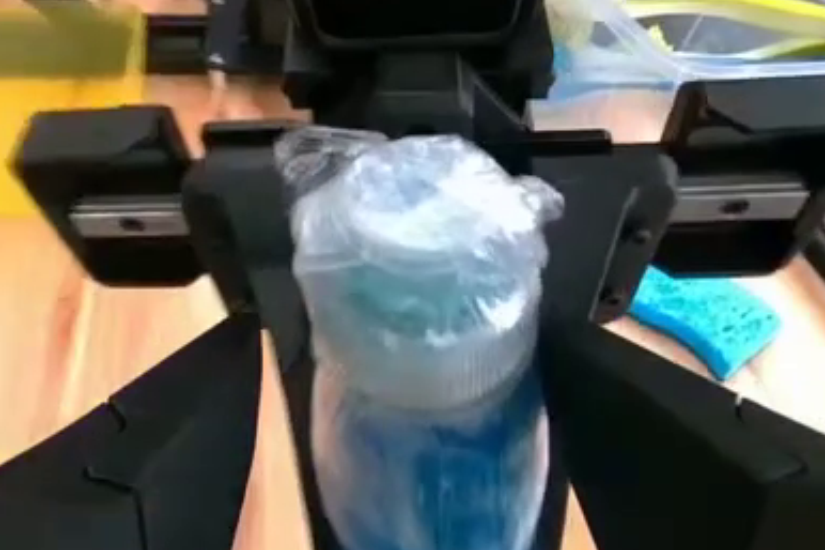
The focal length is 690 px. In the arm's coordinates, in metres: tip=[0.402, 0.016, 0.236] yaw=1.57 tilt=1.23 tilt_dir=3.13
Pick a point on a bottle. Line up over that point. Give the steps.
Bottle: pixel (419, 260)
Where the gripper would land: (411, 336)
Gap right in the picture: about -0.002 m
Gap up in the picture: about -0.007 m (measured in the arm's xy plane; from this camera angle, the point appears above the landing spot)
Picture right, in the arm's axes = (cos(yaw), sin(yaw)) = (cos(1.57), sin(1.57)) = (0.001, 1.000)
Picture up, in the arm's axes = (-sin(yaw), cos(yaw)) = (-1.000, 0.001)
Move = gap right * picture right + gap up * picture up = -0.002 * (0.001, 1.000) + (-0.007) * (-1.000, 0.001) = (0.007, -0.002) m
New position = tip + move = (0.402, 0.016) + (0.007, -0.002) = (0.409, 0.014) m
Length of the move = sqrt(0.007^2 + (-0.002)^2) = 0.007 m
Lined up before moving (within 0.02 m)? 0.007 < 0.02, so yes
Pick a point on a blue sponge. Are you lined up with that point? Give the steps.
Blue sponge: pixel (708, 313)
Where the gripper would land: (411, 336)
Gap right in the picture: about 0.216 m
Gap up in the picture: about 0.212 m
Picture right, in the arm's axes = (cos(yaw), sin(yaw)) = (cos(1.57), sin(1.57)) = (0.001, 1.000)
Picture up, in the arm's axes = (-sin(yaw), cos(yaw)) = (-1.000, 0.001)
Move = gap right * picture right + gap up * picture up = 0.216 * (0.001, 1.000) + 0.212 * (-1.000, 0.001) = (-0.212, 0.216) m
New position = tip + move = (0.402, 0.016) + (-0.212, 0.216) = (0.190, 0.232) m
Length of the move = sqrt((-0.212)^2 + 0.216^2) = 0.303 m
Lined up (within 0.02 m)? 0.303 >= 0.02, so no
